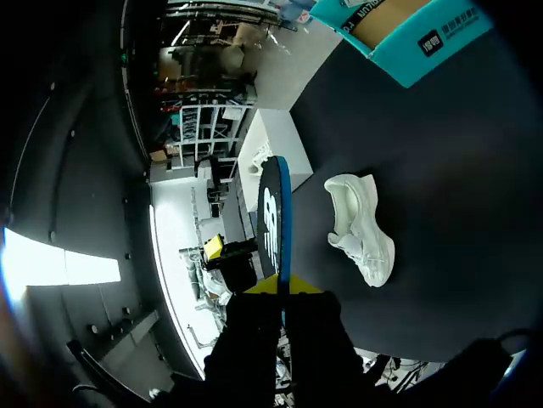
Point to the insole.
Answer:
[277,217]

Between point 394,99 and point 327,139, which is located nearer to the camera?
point 394,99

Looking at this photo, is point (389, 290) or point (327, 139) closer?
point (389, 290)

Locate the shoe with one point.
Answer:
[365,230]

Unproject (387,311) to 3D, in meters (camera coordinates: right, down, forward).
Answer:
(0.290, 0.287, 0.379)

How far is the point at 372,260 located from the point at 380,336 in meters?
0.313

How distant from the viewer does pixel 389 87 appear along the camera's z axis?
290 millimetres

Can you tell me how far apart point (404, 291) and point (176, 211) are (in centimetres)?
497.7

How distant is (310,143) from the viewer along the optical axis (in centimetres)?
59.1

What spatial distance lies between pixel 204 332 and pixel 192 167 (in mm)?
4571

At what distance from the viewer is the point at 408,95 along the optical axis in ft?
0.842

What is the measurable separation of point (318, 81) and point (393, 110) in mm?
310

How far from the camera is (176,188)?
4292 mm

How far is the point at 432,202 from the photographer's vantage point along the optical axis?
26.9 cm

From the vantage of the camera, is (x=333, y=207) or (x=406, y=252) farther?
(x=333, y=207)

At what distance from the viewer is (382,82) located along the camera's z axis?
30.2 cm

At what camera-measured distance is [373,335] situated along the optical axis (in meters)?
0.417

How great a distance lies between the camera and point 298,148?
0.608 meters

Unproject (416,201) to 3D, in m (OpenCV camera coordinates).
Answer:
(0.280, -0.015, 0.303)
